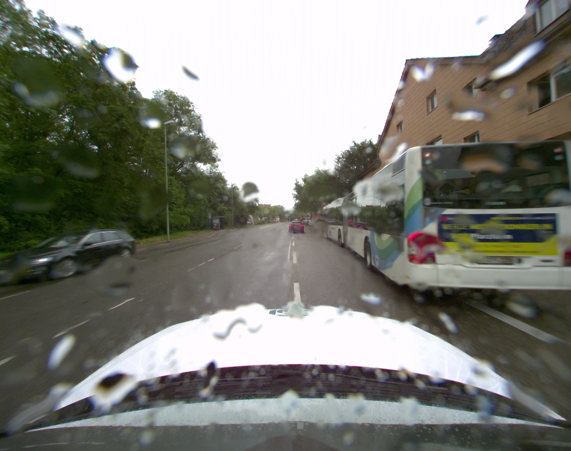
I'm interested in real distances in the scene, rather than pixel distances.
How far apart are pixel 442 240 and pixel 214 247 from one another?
1204 cm

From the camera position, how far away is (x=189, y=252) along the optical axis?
1182 cm

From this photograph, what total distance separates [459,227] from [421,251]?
0.67m

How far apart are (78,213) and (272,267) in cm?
1692

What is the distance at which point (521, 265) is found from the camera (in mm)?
3778

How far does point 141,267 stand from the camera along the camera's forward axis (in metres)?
8.10

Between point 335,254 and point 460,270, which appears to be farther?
point 335,254

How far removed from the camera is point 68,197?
15.1 m

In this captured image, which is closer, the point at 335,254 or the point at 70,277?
the point at 70,277

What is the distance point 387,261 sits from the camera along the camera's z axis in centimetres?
505

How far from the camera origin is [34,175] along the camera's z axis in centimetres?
1233

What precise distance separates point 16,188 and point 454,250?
74.0ft

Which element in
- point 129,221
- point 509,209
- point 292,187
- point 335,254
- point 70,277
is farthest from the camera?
point 292,187

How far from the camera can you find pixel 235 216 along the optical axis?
2516 inches

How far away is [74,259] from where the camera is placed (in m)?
7.83

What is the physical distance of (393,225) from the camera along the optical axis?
4318 millimetres

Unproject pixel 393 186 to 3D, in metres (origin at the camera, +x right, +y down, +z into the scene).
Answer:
(1.82, -0.66, 4.06)

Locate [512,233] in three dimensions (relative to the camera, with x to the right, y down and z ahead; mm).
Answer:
(3519, 128, 3747)

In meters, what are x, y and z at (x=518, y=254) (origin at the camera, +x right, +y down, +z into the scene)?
(3.64, 0.45, 3.79)

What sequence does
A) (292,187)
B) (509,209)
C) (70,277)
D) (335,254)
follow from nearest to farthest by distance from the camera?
1. (509,209)
2. (70,277)
3. (335,254)
4. (292,187)

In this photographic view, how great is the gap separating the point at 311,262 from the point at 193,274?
380cm

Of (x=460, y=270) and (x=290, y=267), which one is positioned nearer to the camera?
(x=460, y=270)

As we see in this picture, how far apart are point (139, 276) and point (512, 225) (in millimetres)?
8015
